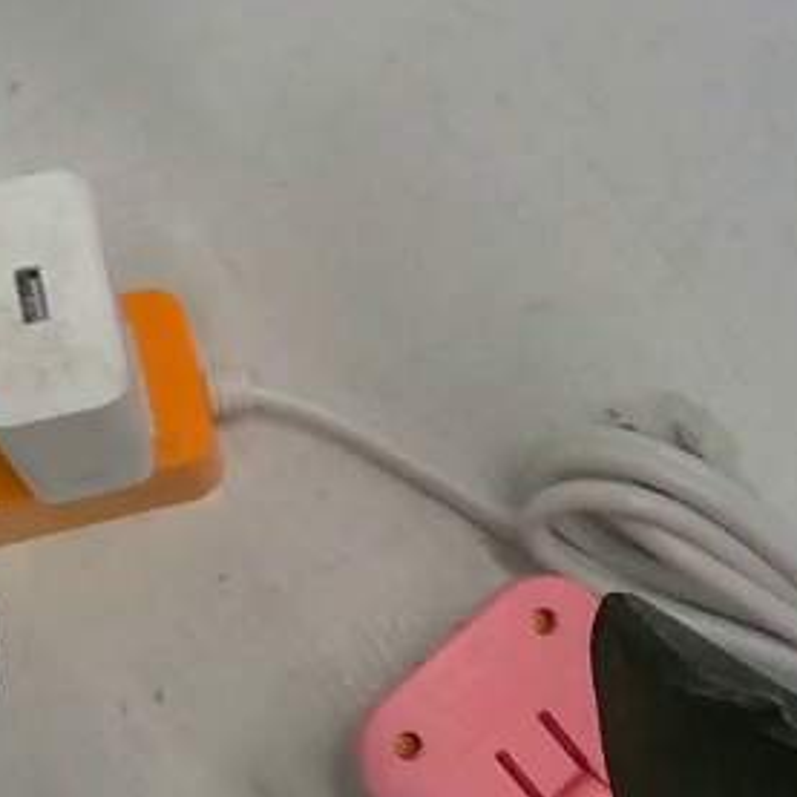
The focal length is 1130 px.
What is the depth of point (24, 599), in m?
0.29
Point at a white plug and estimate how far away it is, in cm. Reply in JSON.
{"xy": [41, 335], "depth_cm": 22.1}
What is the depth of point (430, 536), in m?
0.30
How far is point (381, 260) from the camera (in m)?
0.32
